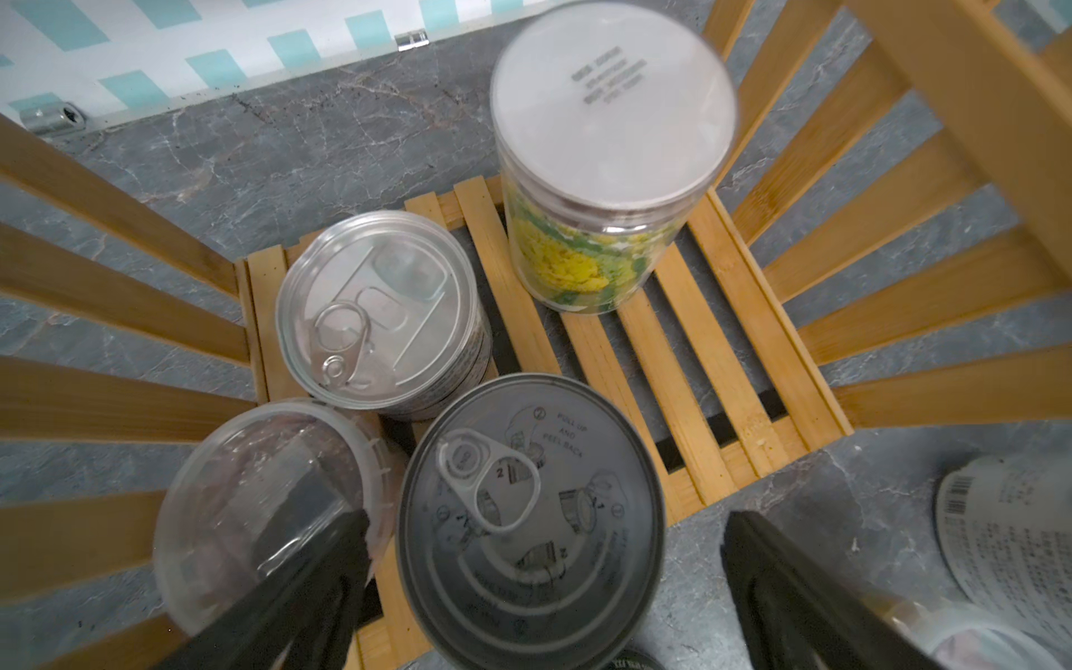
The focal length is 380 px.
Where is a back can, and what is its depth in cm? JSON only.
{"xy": [377, 307], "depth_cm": 14.5}
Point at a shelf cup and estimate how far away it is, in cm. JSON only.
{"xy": [261, 511], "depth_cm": 12.1}
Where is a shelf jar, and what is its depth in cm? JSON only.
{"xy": [608, 133], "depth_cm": 12.3}
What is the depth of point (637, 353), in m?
0.205
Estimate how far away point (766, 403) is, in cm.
20.6
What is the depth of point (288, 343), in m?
0.137
